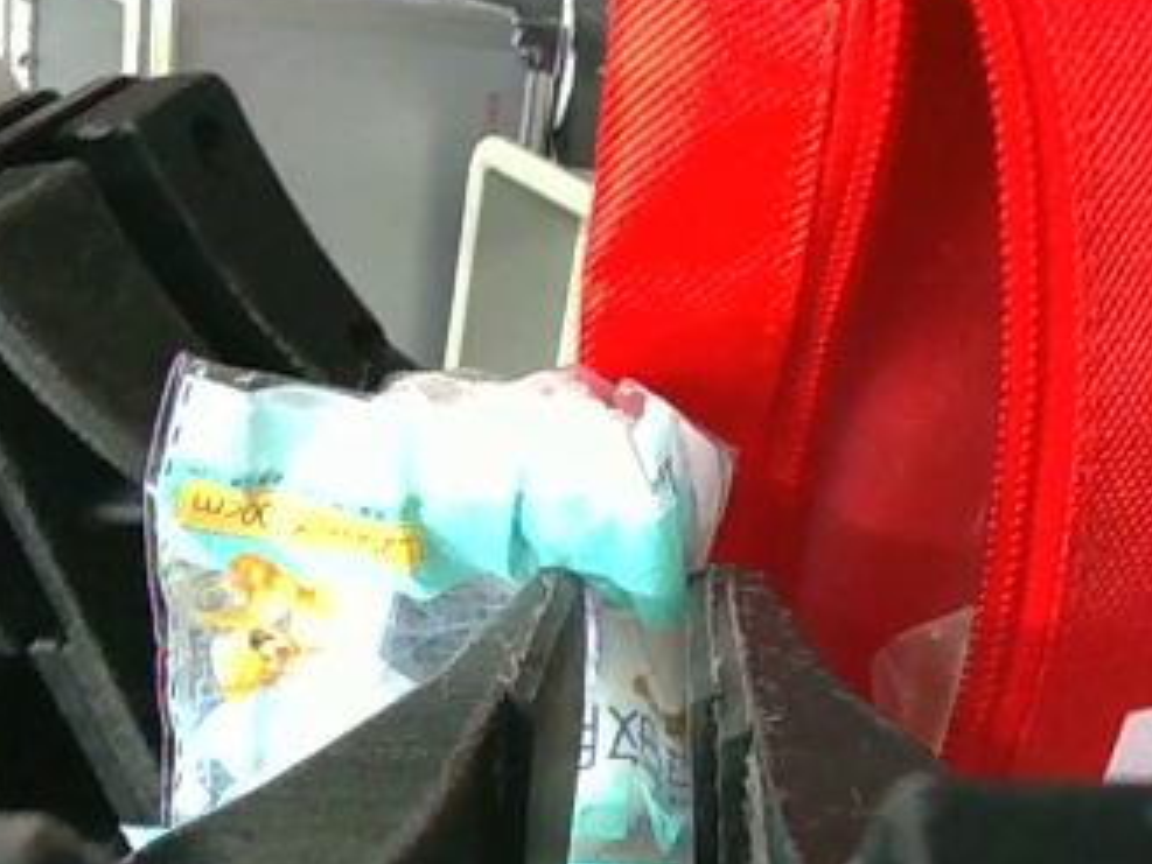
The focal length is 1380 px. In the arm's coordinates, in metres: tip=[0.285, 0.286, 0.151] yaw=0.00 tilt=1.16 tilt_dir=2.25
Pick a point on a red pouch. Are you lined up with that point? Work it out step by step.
Red pouch: pixel (1108, 267)
Where the gripper would land, going straight down: (634, 591)
Gap right in the image: about 0.035 m
Gap up in the image: about 0.035 m
Image right, in the arm's axes = (cos(yaw), sin(yaw)) = (cos(0.00), sin(0.00)) = (1.000, 0.000)
Image up, in the arm's axes = (-sin(yaw), cos(yaw)) = (0.000, 1.000)
Move = gap right * image right + gap up * image up = 0.035 * (1.000, 0.000) + 0.035 * (0.000, 1.000) = (0.035, 0.035) m
Goal = tip + move = (0.285, 0.286) + (0.035, 0.035) = (0.320, 0.321) m
Length of the move = sqrt(0.035^2 + 0.035^2) = 0.049 m
Lined up (within 0.02 m)? 0.049 >= 0.02, so no
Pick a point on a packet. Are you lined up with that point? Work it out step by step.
Packet: pixel (337, 536)
Where the gripper would land, going straight down: (634, 591)
Gap right in the image: about -0.011 m
Gap up in the image: about 0.007 m
Image right, in the arm's axes = (cos(yaw), sin(yaw)) = (cos(0.00), sin(0.00)) = (1.000, 0.000)
Image up, in the arm's axes = (-sin(yaw), cos(yaw)) = (0.000, 1.000)
Move = gap right * image right + gap up * image up = -0.011 * (1.000, 0.000) + 0.007 * (0.000, 1.000) = (-0.011, 0.007) m
Goal = tip + move = (0.285, 0.286) + (-0.011, 0.007) = (0.274, 0.293) m
Length of the move = sqrt((-0.011)^2 + 0.007^2) = 0.013 m
Lined up (within 0.02 m)? 0.013 < 0.02, so yes
